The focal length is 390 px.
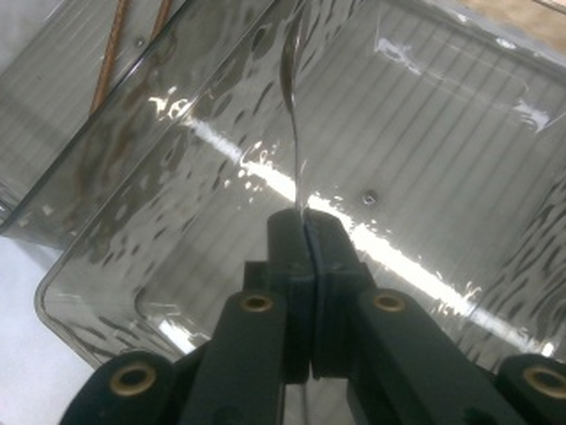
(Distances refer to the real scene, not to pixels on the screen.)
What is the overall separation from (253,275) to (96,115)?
0.116 meters

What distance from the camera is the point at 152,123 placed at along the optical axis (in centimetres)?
19.0

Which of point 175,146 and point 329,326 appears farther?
point 175,146

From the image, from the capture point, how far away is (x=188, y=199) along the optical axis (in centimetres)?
20.1

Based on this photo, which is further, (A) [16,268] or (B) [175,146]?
(A) [16,268]

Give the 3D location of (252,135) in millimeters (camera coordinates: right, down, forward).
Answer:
(-18, -45, 224)

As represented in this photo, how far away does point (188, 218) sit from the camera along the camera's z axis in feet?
0.703

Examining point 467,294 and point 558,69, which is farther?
point 558,69

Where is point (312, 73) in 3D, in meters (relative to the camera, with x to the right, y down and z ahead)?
(0.018, -0.086, 0.238)

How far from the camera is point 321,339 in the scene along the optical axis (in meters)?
0.079

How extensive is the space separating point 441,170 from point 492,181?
0.027 meters

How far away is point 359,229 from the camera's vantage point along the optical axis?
21.2 cm

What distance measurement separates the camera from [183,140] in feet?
0.540

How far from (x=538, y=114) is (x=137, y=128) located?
8.56 inches

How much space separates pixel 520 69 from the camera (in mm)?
228

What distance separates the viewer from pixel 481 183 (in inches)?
8.40

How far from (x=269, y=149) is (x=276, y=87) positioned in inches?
1.39
